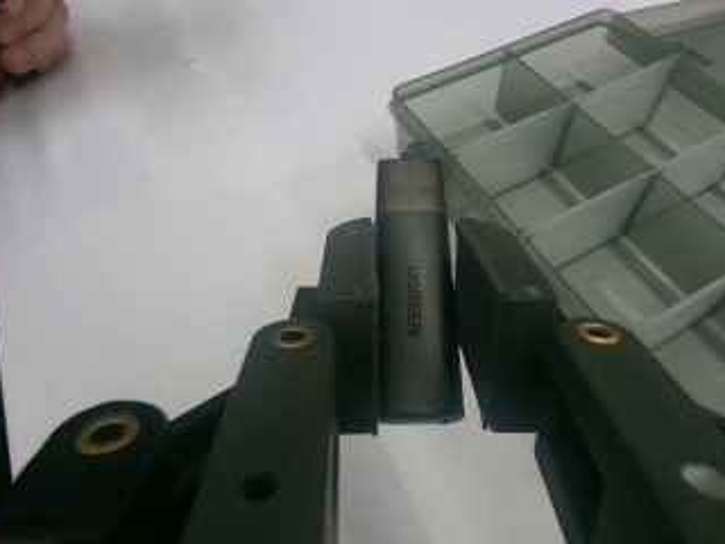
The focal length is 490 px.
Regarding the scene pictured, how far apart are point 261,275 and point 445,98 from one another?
0.397 feet

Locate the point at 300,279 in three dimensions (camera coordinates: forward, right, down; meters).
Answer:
(0.220, -0.027, 0.004)

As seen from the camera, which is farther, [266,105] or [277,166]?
[266,105]

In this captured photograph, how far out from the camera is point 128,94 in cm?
30.5

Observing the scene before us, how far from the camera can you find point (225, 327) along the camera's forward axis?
0.210 m

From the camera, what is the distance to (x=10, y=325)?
221 millimetres

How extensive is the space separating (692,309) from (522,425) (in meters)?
0.115

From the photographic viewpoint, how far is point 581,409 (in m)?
0.064

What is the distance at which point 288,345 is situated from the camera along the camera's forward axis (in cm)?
7.5

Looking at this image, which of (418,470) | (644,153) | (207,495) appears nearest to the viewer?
(207,495)

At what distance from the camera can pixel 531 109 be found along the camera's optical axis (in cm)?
23.7

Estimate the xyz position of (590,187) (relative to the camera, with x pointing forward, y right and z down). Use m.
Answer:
(0.223, 0.105, -0.039)

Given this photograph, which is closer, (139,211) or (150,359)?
(150,359)

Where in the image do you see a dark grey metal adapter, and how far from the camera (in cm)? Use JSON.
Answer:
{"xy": [415, 307], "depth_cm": 10.4}

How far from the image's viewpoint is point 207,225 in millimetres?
242

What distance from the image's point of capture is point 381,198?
0.129 metres

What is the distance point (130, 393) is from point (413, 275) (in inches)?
5.68
